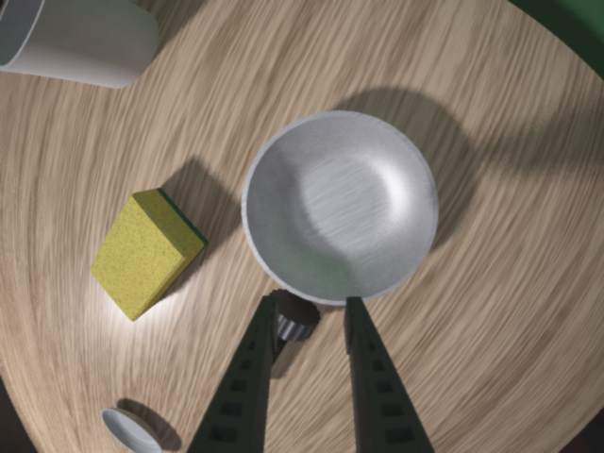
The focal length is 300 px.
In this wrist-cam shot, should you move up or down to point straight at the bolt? down
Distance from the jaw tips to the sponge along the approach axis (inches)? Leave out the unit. 2.6
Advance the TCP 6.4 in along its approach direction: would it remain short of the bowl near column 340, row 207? no
